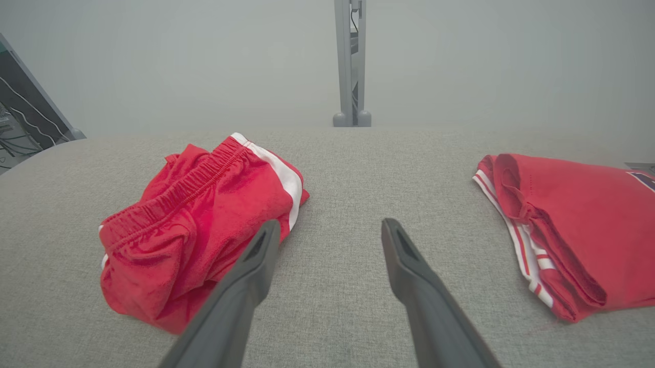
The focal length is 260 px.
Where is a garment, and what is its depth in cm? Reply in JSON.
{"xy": [176, 238], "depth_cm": 15.8}
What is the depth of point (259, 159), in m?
0.227
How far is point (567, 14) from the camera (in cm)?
55.7
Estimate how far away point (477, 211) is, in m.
0.264
